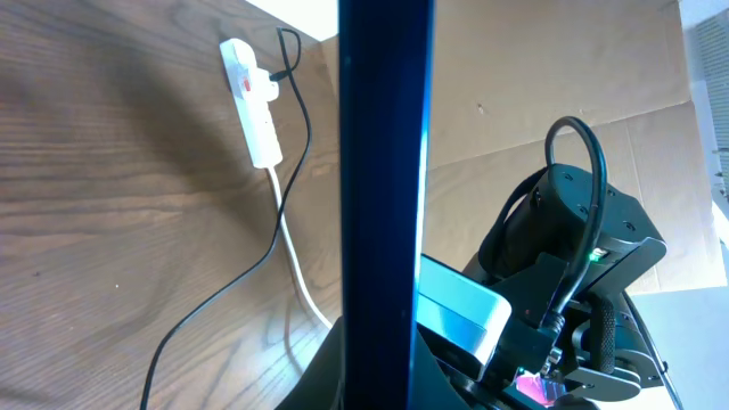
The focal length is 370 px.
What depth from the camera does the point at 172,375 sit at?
386mm

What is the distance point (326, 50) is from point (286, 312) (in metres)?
0.726

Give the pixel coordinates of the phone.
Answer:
(386,171)

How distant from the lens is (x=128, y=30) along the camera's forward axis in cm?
42.7

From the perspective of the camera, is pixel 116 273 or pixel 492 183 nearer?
pixel 116 273

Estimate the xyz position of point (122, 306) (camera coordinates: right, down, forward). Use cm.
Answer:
(-23.5, 9.7, 35.2)

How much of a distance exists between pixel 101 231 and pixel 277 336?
299mm

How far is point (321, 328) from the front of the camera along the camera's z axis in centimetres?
69.1

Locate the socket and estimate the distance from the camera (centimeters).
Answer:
(253, 100), 58.6 centimeters

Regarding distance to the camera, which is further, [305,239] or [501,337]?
[305,239]

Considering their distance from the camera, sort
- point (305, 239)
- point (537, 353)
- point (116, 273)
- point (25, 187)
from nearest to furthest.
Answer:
point (537, 353) < point (25, 187) < point (116, 273) < point (305, 239)

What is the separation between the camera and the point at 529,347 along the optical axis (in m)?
0.126

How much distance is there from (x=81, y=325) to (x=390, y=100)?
0.383 m

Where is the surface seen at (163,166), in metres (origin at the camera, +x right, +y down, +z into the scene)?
(-0.240, -0.045, 0.433)

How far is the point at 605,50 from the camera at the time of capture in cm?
77.7

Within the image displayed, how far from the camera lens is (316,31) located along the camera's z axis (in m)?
0.939

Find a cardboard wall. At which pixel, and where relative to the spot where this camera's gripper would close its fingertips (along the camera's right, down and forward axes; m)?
(547, 68), offset (0.404, -0.340, 0.729)

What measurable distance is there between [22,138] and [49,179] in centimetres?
3.7

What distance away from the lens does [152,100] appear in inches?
17.24

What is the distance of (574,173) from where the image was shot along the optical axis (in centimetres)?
20.6
